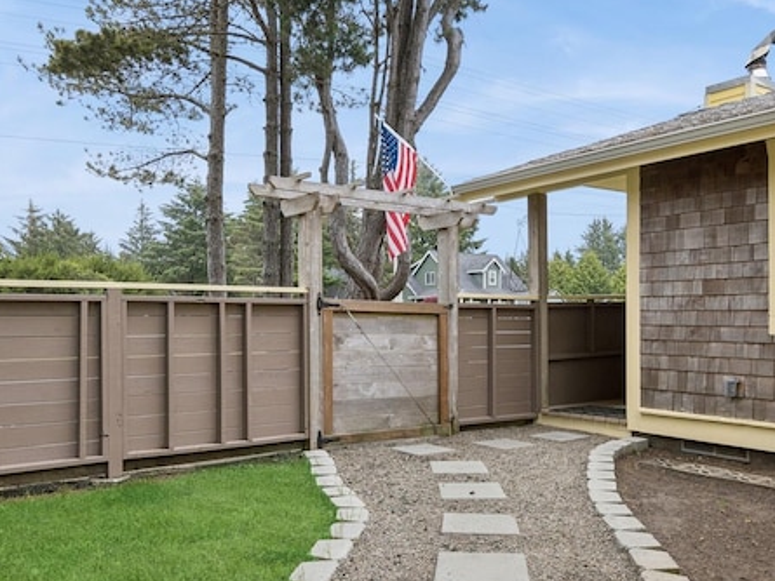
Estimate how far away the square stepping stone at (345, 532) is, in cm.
335.6
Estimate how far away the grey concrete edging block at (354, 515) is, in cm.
363.4
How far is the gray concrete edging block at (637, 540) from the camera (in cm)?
319.2
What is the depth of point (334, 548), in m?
3.057
